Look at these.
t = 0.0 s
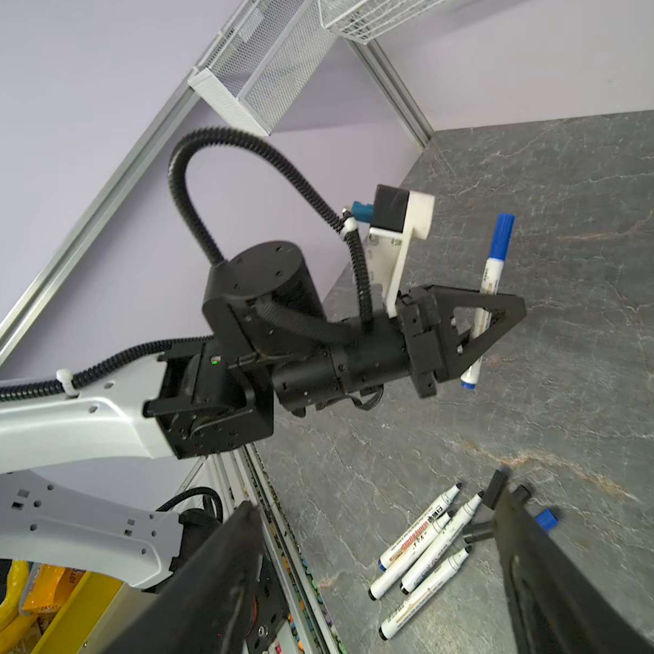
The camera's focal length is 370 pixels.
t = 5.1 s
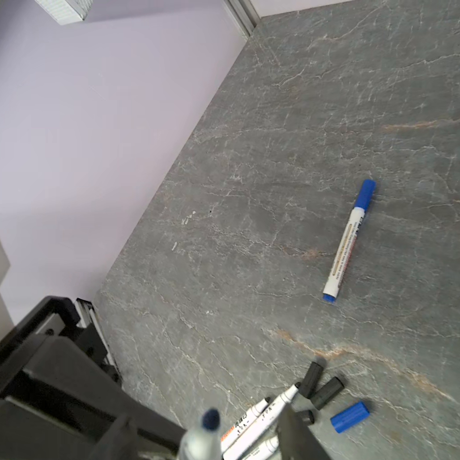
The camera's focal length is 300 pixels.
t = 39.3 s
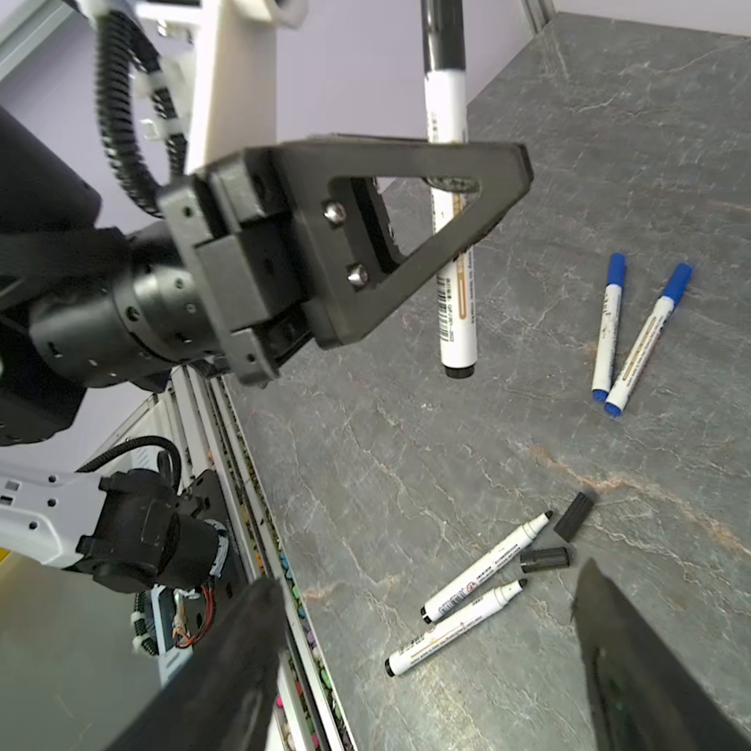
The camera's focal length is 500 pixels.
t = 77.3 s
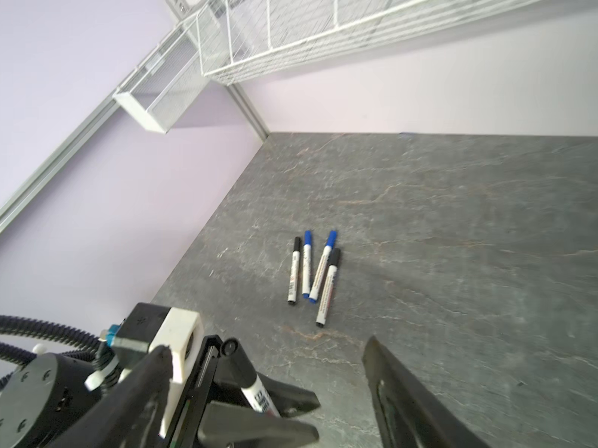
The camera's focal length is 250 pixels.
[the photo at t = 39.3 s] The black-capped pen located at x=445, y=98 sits 137 millimetres from the gripper's fingertips.
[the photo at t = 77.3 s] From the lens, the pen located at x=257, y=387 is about 171 millimetres away.
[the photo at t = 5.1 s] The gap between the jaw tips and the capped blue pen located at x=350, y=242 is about 296 millimetres.
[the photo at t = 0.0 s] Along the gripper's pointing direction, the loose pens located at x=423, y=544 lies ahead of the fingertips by 179 millimetres.
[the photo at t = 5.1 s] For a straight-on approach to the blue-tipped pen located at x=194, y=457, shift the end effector 3 millimetres to the left and 11 millimetres down.
